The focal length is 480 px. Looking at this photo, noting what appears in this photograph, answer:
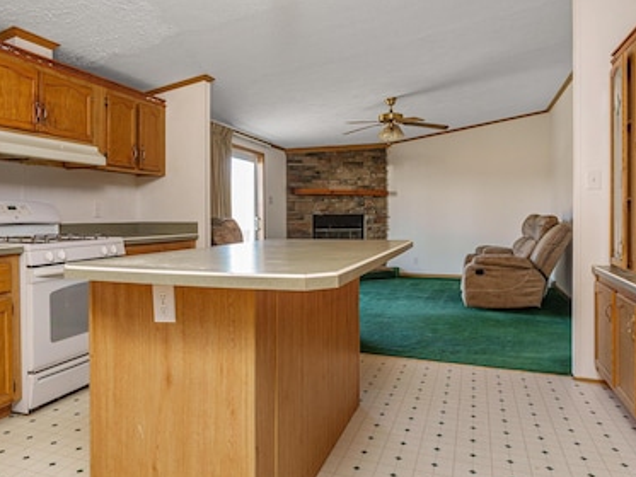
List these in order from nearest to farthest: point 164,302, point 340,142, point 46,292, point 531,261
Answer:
point 164,302 < point 46,292 < point 531,261 < point 340,142

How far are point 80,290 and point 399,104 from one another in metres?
4.48

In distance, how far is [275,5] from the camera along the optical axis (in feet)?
9.72

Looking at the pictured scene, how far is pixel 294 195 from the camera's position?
8.61 metres

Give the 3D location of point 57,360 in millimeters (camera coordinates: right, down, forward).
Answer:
(-1503, 700, 2622)

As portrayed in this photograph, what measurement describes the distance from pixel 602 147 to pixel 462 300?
287 centimetres

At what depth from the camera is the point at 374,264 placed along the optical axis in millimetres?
1636

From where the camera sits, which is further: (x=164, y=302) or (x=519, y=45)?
(x=519, y=45)

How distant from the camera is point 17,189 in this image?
314cm

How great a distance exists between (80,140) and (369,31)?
2246 millimetres

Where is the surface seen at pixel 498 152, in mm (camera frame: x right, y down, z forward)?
(2794, -1349, 7688)

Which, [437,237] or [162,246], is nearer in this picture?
[162,246]

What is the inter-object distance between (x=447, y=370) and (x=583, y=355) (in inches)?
33.0

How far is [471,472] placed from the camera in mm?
1993

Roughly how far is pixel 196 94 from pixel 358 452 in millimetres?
3283

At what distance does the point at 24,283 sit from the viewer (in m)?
2.45

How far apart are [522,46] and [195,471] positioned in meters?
4.37

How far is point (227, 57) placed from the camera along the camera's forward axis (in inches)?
147

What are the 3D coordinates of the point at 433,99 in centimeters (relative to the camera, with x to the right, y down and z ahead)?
(138, -168, 587)

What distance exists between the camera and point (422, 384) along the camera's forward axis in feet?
9.95

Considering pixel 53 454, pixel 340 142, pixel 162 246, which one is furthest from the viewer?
pixel 340 142

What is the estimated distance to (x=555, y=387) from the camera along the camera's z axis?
9.97ft
